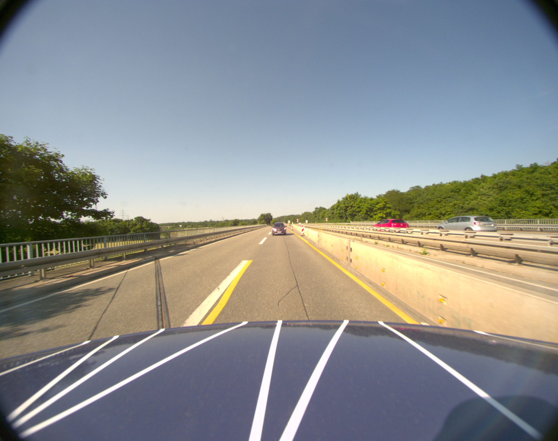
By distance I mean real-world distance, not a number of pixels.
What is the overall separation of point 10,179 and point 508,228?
82.2ft

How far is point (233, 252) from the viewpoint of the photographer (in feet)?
35.8

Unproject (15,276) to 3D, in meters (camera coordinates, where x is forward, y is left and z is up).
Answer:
(4.43, 6.00, -1.22)

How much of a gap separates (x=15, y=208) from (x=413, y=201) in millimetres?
76774

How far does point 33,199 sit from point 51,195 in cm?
65

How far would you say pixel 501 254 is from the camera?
587cm

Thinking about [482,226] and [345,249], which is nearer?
[345,249]

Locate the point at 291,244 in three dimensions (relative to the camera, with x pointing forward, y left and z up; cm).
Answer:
(1445, -85, -158)

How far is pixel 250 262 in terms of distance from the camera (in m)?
8.14

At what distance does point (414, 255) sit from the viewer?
29.1 feet

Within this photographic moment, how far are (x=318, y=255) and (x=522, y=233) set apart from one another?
1422 cm

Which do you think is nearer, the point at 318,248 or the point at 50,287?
the point at 50,287

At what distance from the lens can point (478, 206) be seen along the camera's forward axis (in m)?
35.9

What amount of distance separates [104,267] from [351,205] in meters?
64.5

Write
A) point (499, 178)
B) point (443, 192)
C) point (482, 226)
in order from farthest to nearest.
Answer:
1. point (443, 192)
2. point (499, 178)
3. point (482, 226)

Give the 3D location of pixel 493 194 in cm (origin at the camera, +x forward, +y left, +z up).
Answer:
(3683, -4013, 536)

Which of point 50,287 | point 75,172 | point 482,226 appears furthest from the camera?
point 482,226

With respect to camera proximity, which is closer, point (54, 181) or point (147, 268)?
point (147, 268)

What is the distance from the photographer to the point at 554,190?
3187 centimetres

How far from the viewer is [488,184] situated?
1486 inches

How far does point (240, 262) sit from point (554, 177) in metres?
52.1

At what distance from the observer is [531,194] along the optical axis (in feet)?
102

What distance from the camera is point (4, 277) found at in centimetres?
430
